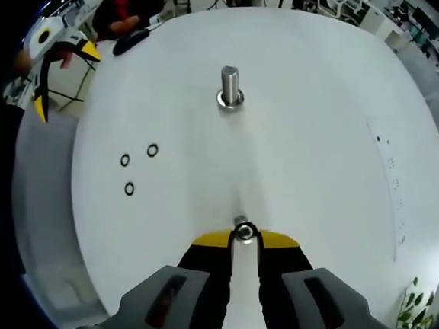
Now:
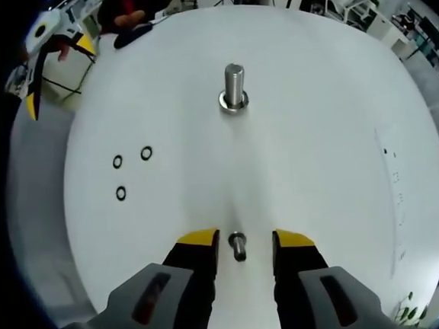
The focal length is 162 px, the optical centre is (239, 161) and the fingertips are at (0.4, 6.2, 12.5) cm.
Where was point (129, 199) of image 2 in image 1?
[137, 194]
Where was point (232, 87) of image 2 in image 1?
[228, 87]
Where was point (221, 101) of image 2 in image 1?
[219, 100]
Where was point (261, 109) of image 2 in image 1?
[257, 105]
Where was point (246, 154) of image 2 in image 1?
[244, 148]
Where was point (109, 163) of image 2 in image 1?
[117, 162]
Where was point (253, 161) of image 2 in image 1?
[251, 154]
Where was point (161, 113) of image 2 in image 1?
[163, 113]
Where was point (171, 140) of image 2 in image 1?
[175, 137]
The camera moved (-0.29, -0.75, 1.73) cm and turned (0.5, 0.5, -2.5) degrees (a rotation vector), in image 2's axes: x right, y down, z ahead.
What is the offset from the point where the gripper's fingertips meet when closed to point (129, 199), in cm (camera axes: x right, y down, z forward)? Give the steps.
Match in image 1: (137, 194)
Lens distortion: too large to triangulate
Depth by eye ≈ 16.3 cm
Right of the camera ≈ -13.6 cm
Down from the camera ≈ 4.7 cm
From the fingertips = (right, down, depth) - fingertips = (-13.6, 4.7, 16.3) - (0.4, 6.2, 12.5) = (-14.0, -1.5, 3.8) cm
Between the fingers? no
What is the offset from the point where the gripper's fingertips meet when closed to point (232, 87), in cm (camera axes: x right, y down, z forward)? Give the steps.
Match in image 1: (228, 87)
Lens distortion: small
Corrected for the turn = (228, 87) rotated by (-0.5, -0.5, 2.5) degrees = (230, 88)
Disparity in x = 230 - 232 = -2 px, too small to triangulate
Depth by eye ≈ 15.3 cm
Right of the camera ≈ -0.7 cm
Down from the camera ≈ -7.5 cm
From the fingertips = (right, down, depth) - fingertips = (-0.7, -7.5, 15.3) - (0.4, 6.2, 12.5) = (-1.1, -13.7, 2.8) cm
Between the fingers? no
